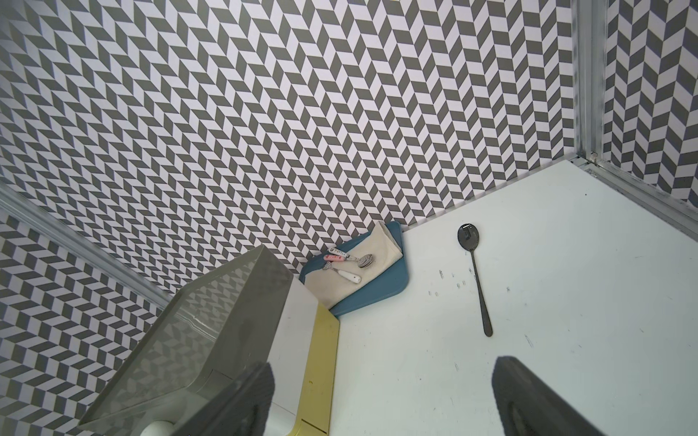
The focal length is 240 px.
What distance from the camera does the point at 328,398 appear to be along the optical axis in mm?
385

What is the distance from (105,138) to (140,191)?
11.5 cm

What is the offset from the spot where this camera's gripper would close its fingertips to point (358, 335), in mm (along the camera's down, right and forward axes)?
(133, -19, 349)

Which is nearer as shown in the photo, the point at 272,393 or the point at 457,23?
the point at 272,393

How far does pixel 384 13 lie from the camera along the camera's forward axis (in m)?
0.404

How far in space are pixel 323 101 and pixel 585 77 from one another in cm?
47.8

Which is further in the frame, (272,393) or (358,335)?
(358,335)

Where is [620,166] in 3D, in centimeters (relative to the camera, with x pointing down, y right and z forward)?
(-11.1, 48.4, 46.6)

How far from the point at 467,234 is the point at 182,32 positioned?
1.959 feet

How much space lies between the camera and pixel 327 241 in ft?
2.151

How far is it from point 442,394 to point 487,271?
0.194 meters

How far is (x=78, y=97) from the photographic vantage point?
46.1 centimetres

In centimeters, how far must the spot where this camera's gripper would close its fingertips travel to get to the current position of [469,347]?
30.3

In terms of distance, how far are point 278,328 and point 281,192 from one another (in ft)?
1.054

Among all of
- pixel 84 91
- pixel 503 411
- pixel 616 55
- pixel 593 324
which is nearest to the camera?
pixel 503 411

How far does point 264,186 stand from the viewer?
569 mm

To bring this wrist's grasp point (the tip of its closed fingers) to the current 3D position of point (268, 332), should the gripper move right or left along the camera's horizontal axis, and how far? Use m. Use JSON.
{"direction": "left", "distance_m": 0.138}

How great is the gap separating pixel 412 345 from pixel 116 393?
1.330 feet

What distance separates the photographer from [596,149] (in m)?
0.497

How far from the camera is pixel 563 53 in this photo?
1.410 ft

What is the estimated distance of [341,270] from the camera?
0.569 m

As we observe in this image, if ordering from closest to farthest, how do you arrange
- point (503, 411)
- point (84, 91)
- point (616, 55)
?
point (503, 411)
point (616, 55)
point (84, 91)

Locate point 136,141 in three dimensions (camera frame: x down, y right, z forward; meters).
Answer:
(-0.167, -0.480, 0.507)

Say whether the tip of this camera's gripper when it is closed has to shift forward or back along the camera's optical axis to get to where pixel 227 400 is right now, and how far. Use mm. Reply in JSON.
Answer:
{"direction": "back", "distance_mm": 27}

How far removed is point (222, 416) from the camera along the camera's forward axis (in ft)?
0.209

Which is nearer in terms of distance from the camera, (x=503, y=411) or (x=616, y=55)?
(x=503, y=411)

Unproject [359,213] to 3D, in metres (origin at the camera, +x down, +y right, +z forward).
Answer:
(-0.031, -0.016, 0.610)
